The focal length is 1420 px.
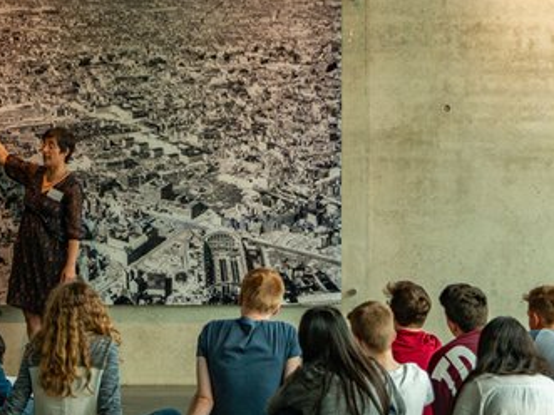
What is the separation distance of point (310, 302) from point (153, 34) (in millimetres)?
2058

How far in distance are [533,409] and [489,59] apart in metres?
4.55

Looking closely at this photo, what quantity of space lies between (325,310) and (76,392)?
4.58 ft

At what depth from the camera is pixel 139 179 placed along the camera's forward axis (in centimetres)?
941

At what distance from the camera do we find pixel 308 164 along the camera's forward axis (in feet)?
31.0

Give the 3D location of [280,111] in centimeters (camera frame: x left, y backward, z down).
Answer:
(-2, -943, -64)

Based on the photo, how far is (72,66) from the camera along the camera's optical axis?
9388mm

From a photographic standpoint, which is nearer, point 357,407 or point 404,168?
point 357,407

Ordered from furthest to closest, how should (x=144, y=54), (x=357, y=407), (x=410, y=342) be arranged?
1. (x=144, y=54)
2. (x=410, y=342)
3. (x=357, y=407)

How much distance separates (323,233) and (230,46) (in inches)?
54.7

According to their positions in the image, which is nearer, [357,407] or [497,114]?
[357,407]

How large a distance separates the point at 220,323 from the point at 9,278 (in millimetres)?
3329

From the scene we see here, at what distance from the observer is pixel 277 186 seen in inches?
372

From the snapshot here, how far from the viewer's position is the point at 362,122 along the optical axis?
9.51 m

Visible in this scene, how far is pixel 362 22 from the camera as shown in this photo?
31.2ft

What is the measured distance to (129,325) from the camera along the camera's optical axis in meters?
9.48

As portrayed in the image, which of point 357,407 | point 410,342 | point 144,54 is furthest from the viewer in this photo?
point 144,54

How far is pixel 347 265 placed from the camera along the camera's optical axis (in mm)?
9521

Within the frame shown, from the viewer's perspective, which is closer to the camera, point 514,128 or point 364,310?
point 364,310

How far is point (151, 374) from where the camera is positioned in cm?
946

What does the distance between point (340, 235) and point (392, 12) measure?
1531 millimetres

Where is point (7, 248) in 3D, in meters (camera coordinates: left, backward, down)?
(1.78, -9.41, 0.27)

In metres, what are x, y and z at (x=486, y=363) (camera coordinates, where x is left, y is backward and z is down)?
(-0.81, -5.48, 0.61)
